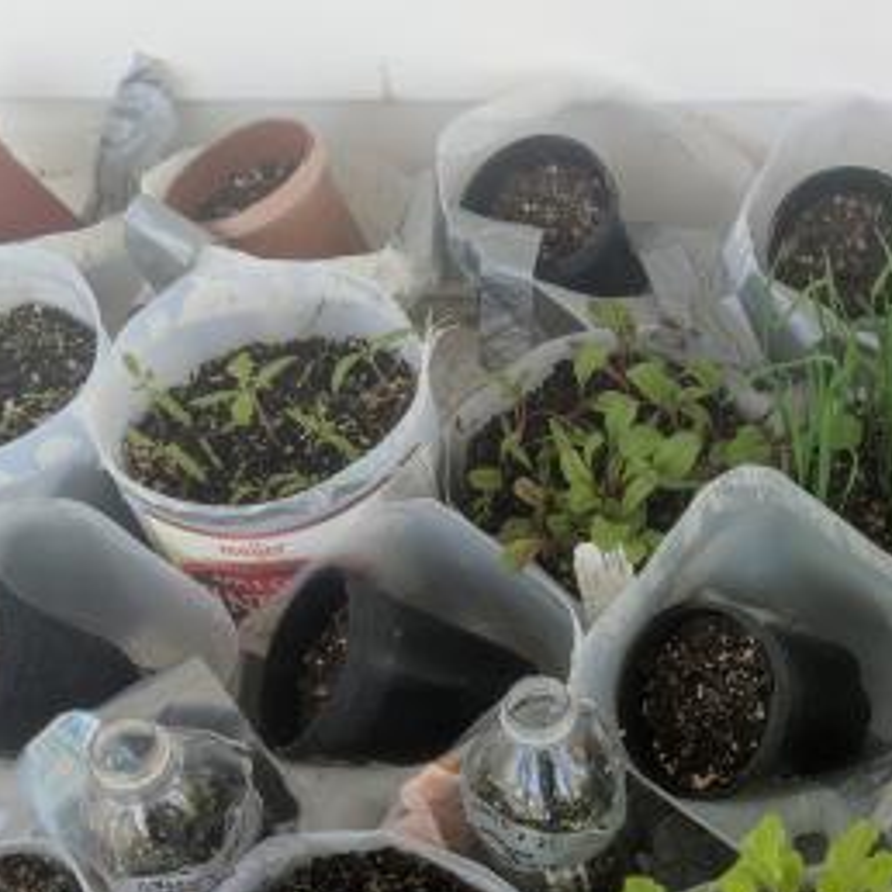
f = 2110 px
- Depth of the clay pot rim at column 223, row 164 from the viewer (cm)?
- Around 105.1 cm
